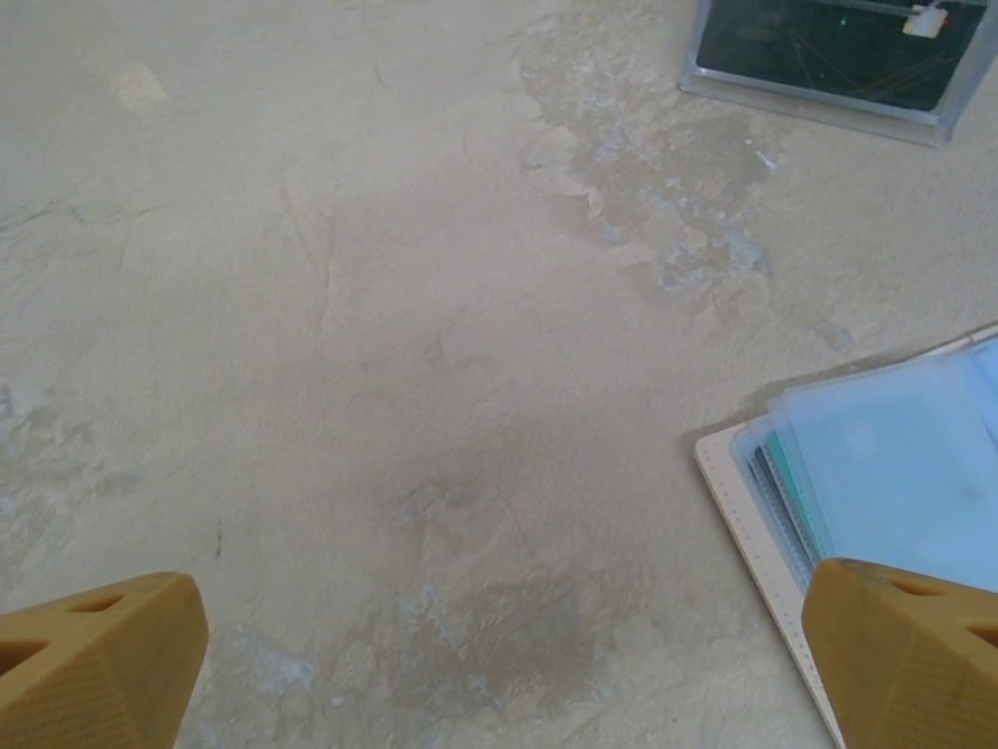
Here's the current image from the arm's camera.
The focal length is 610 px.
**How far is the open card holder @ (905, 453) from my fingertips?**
166 mm

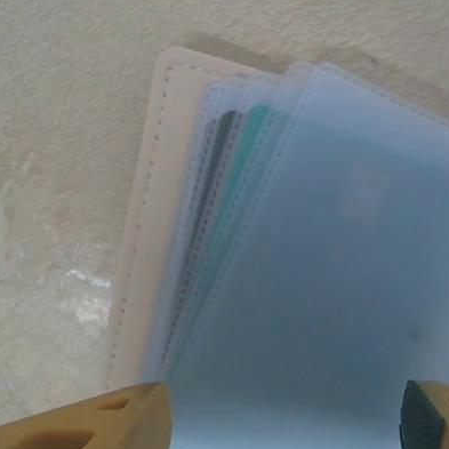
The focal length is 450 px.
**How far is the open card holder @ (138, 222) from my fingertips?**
55 mm

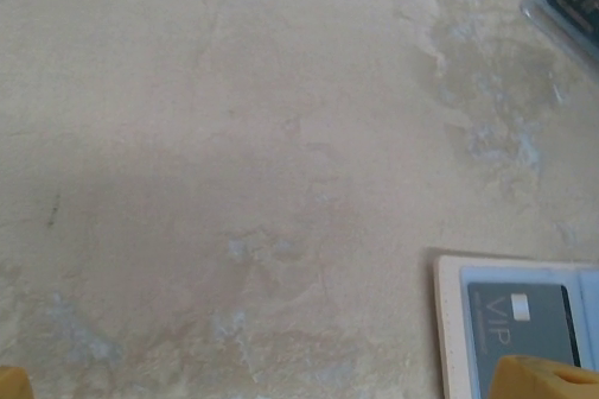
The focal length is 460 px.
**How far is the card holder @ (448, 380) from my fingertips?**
131 mm

